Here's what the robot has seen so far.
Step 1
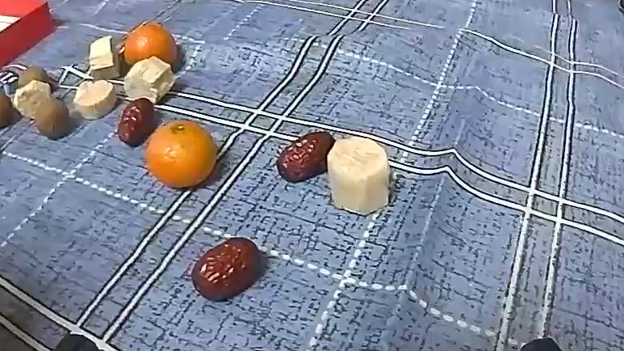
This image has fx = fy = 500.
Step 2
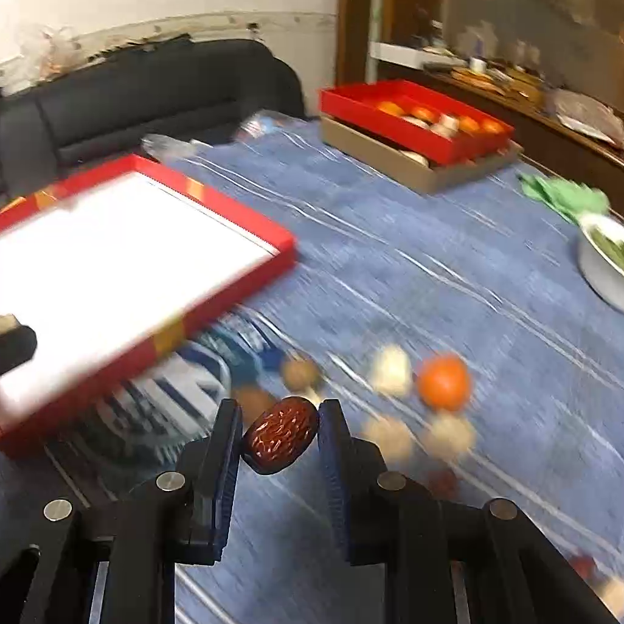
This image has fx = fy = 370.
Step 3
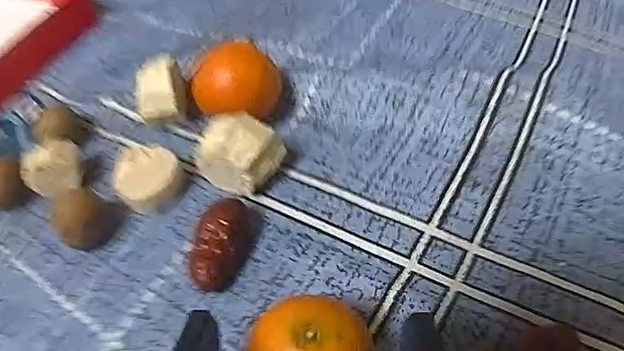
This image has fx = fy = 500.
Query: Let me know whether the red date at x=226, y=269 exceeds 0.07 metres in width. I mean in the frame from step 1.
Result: nope
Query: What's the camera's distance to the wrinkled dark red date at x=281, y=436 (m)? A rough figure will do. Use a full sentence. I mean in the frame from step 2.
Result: The wrinkled dark red date at x=281, y=436 sits 0.11 metres from the camera.
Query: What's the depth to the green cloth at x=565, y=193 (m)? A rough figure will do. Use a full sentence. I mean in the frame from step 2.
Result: The picture puts the green cloth at x=565, y=193 at a depth of 0.41 metres.
